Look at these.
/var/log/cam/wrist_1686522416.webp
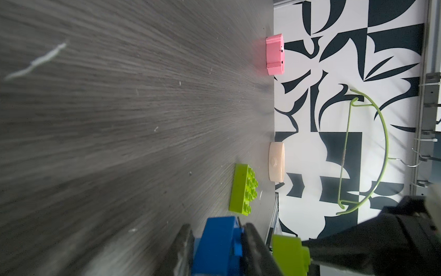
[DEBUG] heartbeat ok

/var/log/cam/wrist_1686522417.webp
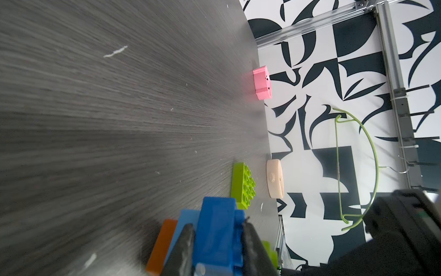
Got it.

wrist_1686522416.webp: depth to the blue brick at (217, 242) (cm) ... 9.0
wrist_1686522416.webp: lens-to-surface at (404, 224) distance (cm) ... 12.0
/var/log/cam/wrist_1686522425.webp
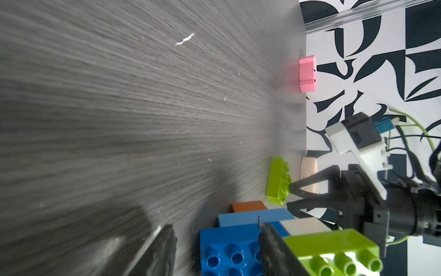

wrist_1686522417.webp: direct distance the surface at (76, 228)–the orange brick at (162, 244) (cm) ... 5.6
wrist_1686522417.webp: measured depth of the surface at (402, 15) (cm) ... 61.7
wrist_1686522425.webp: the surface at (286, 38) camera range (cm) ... 38.5
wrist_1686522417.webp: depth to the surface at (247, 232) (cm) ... 8.5
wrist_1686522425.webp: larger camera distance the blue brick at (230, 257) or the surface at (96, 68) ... blue brick at (230, 257)
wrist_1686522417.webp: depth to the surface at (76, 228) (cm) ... 8.3
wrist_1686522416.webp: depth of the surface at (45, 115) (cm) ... 6.1
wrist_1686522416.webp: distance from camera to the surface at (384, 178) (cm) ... 62.3
